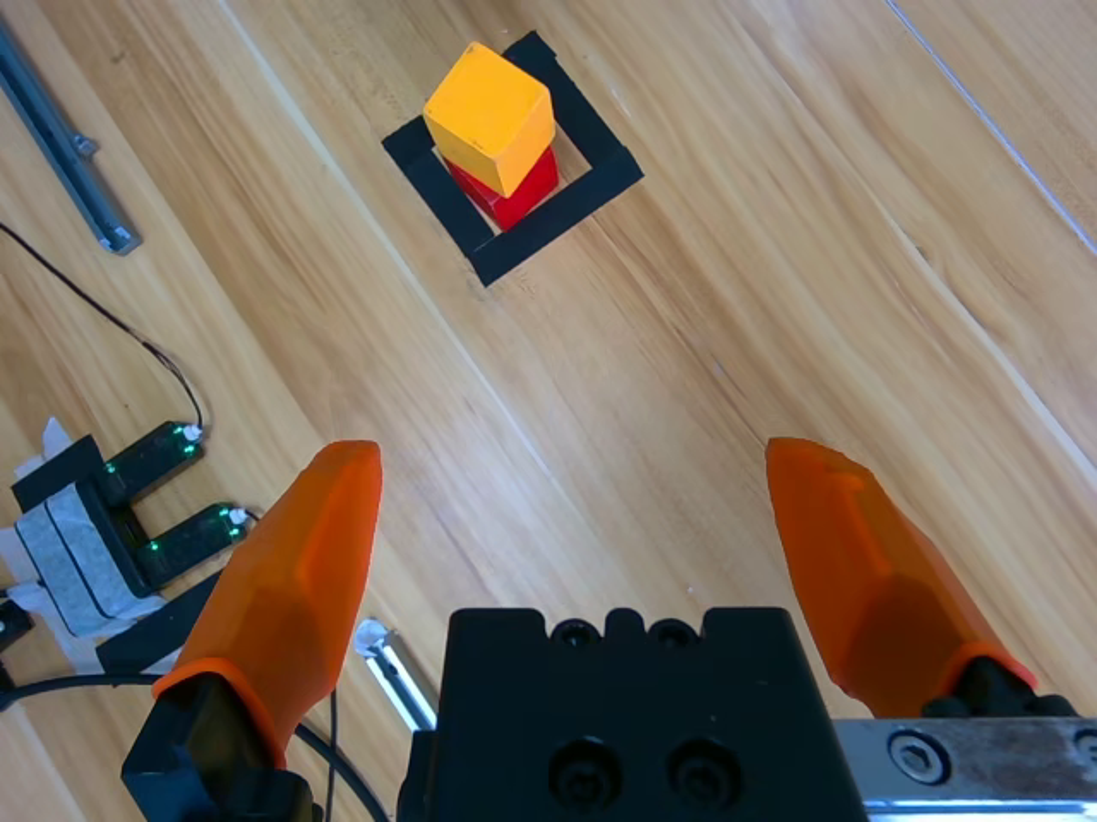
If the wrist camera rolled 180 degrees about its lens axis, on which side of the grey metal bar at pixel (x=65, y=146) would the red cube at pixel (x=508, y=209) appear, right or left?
left
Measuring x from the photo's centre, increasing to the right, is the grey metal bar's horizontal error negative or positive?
negative
